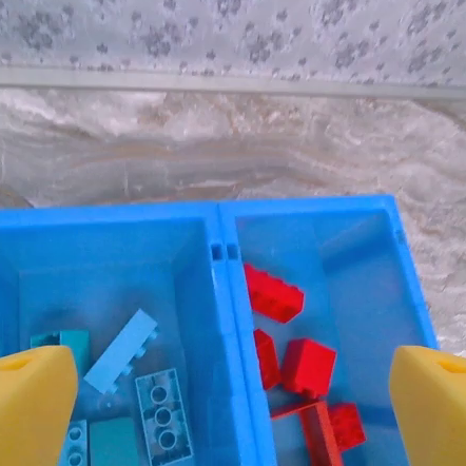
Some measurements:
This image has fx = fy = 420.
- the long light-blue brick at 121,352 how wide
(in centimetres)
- approx. 1.9 centimetres
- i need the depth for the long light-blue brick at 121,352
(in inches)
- approx. 12.0 inches
